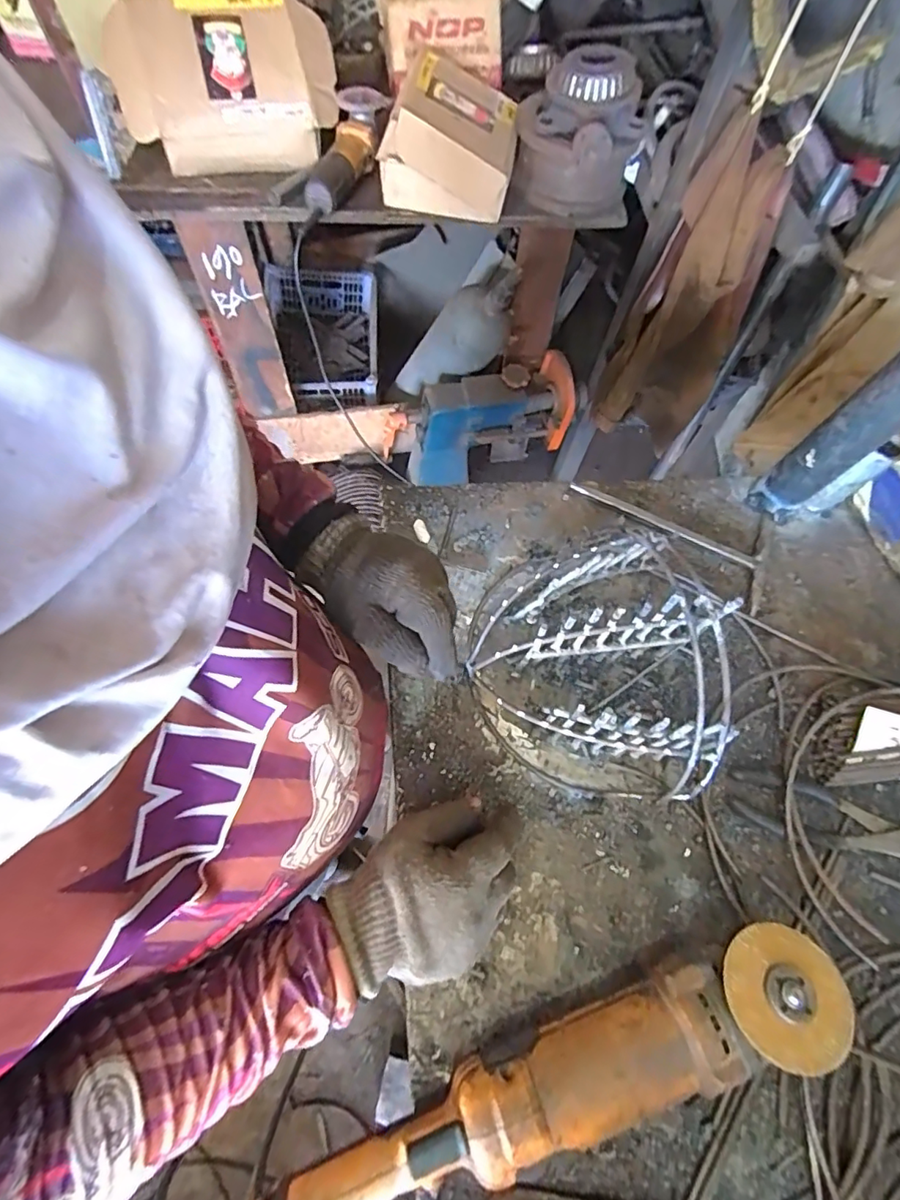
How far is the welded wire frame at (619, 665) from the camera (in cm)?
45.8
